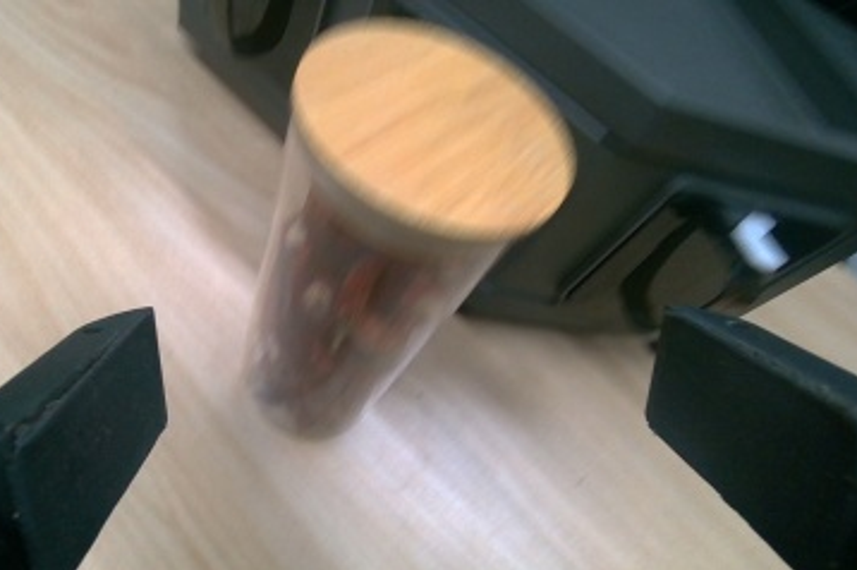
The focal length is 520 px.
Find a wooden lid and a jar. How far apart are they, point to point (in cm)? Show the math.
Wooden lid: at (432, 130), depth ≈ 12.8 cm
Jar: at (429, 171), depth ≈ 12.1 cm
Offset in the image plane ≈ 1.2 cm
Depth offset = 12.8 − 12.1 = 0.7 cm
Total distance = √(offset in the image plane² + depth offset²) = √(1.2² + 0.7²) = 1.4 cm
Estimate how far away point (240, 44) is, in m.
0.27
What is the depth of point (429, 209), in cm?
11.5
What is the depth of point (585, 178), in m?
0.19
